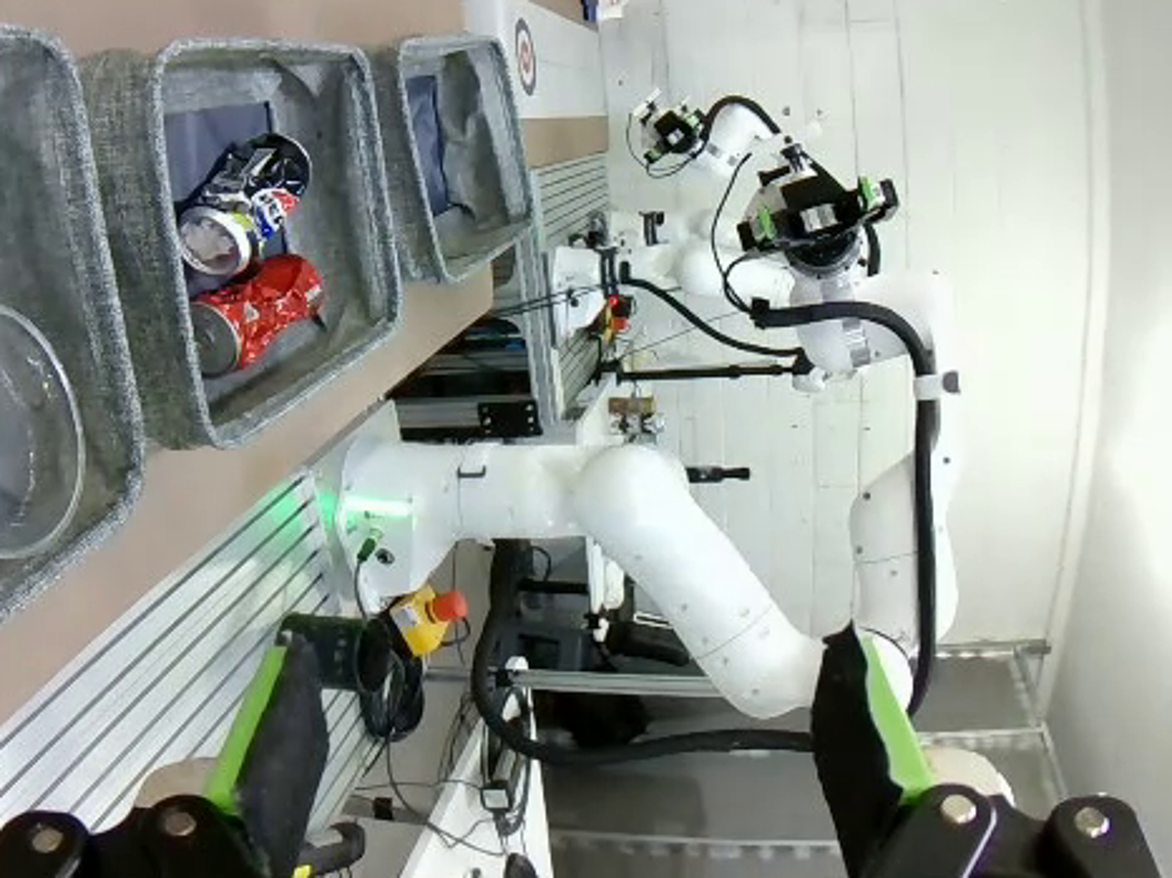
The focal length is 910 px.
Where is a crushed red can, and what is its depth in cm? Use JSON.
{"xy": [237, 320], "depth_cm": 53.5}
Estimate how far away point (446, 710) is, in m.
1.325
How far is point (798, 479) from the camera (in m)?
3.994
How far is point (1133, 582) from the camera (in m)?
2.916
